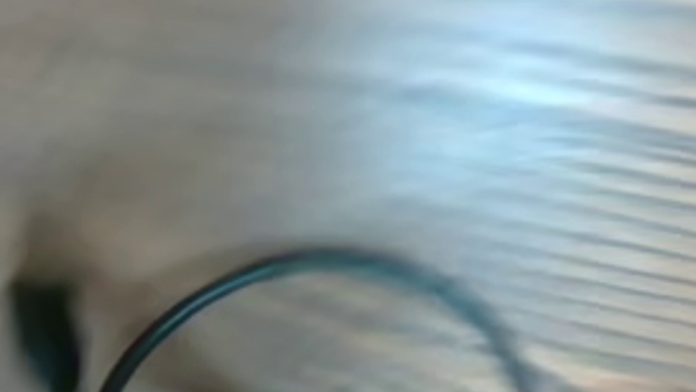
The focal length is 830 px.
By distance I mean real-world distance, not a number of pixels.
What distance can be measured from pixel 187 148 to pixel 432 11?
3.02 inches

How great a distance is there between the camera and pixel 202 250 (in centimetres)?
23.3

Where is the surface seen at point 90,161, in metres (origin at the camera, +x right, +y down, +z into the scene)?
(-0.068, -0.009, 0.229)

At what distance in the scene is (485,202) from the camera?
23.5cm

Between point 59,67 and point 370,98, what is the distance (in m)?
0.082

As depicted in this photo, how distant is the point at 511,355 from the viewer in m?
0.240

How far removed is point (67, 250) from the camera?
231 millimetres

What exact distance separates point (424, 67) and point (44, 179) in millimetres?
106

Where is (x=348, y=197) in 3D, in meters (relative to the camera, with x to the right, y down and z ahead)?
(0.001, 0.000, 0.233)

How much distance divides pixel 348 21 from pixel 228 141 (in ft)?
0.151

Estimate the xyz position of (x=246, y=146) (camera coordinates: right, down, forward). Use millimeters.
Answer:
(-27, -13, 231)

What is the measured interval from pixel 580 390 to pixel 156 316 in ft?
0.409

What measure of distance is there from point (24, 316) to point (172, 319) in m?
0.038

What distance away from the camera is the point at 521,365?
241mm

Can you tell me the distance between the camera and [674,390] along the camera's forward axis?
0.802ft

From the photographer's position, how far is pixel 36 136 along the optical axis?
0.227 meters

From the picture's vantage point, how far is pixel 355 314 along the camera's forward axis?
0.777ft

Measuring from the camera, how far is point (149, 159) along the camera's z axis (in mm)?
230
